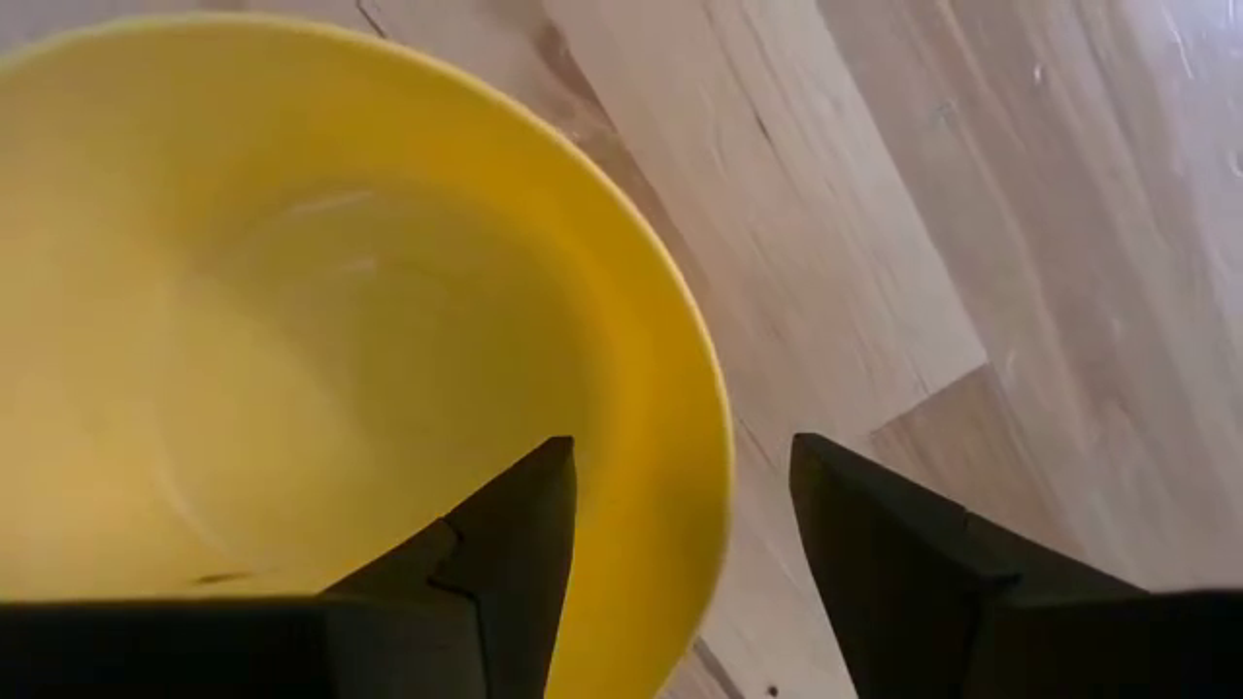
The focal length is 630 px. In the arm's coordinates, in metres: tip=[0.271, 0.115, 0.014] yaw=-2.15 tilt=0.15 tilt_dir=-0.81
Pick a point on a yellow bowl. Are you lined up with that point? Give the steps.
Yellow bowl: pixel (292, 332)
Spot straight below the gripper: (686, 459)
Offset right in the picture ≈ -0.076 m
Offset up in the picture ≈ 0.018 m
Picture right, in the arm's axes = (cos(yaw), sin(yaw)) = (cos(-2.15), sin(-2.15)) = (-0.547, -0.837)
Picture up, in the arm's axes = (-sin(yaw), cos(yaw)) = (0.837, -0.547)
Move = offset right · picture right + offset up · picture up = -0.076 · (-0.547, -0.837) + 0.018 · (0.837, -0.547) = (0.057, 0.054) m
New position = tip + move = (0.271, 0.115) + (0.057, 0.054) = (0.328, 0.169) m
Distance to move = √(0.057² + 0.054²) = 0.079 m
Lined up (within 0.02 m)? 0.079 ≥ 0.02, so no
